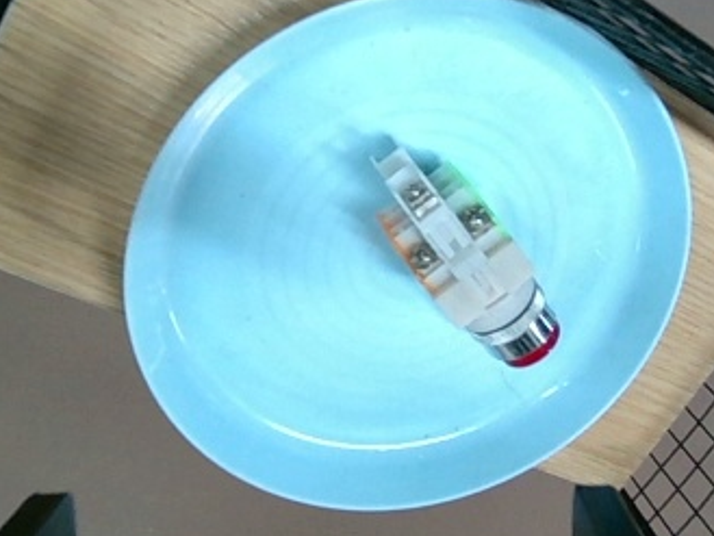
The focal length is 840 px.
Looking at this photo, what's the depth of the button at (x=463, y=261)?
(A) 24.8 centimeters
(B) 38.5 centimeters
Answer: (A)
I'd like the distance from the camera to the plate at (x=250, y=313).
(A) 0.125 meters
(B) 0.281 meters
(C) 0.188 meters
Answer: (B)
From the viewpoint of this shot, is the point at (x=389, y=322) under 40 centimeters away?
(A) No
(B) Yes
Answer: (B)
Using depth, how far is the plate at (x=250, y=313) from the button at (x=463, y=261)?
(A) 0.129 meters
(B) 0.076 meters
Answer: (B)
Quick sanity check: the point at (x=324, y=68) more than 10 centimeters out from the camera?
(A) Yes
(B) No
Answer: (A)
